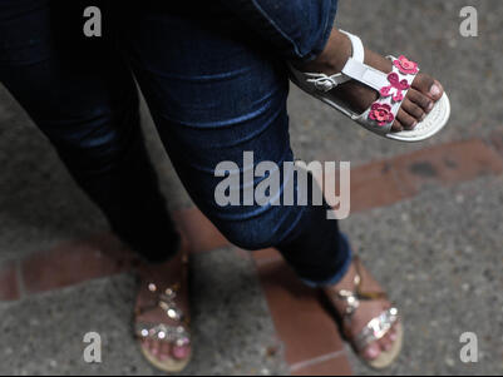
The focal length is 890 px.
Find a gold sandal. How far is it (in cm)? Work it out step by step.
Position in the image: (163, 328)
Opposite edges: (164, 371), (183, 256)
Size in the image = √((183 - 164)² + (371 - 256)²) = 117 px
Physical size ≈ 17.0 cm
Depth = focal length × physical size / size in the image = 890 × 17.0 / 117 = 129.3 cm
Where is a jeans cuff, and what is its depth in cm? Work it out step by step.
Position in the image: (339, 271)
Opposite edges: (316, 287), (351, 249)
Size in the image = √((351 - 316)² + (287 - 249)²) = 52 px
Physical size ≈ 7.2 cm
Depth = focal length × physical size / size in the image = 890 × 7.2 / 52 = 123.2 cm
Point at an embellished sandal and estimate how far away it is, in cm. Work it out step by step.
Position in the image: (385, 89)
Opposite edges: (289, 65), (447, 120)
Size in the image = √((447 - 289)² + (120 - 65)²) = 167 px
Physical size ≈ 17.6 cm
Depth = focal length × physical size / size in the image = 890 × 17.6 / 167 = 93.8 cm
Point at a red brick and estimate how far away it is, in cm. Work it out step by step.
Position in the image: (74, 263)
Opposite edges: (23, 276), (129, 252)
Size in the image = √((129 - 23)² + (276 - 252)²) = 109 px
Physical size ≈ 17.1 cm
Depth = focal length × physical size / size in the image = 890 × 17.1 / 109 = 139.6 cm
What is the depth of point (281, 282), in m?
1.356
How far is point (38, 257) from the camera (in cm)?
140.7
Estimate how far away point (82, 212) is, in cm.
143.5
